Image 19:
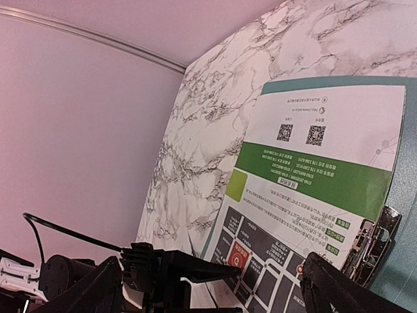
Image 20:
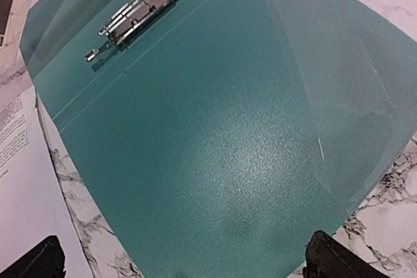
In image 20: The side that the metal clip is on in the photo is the left.
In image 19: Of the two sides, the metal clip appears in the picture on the right.
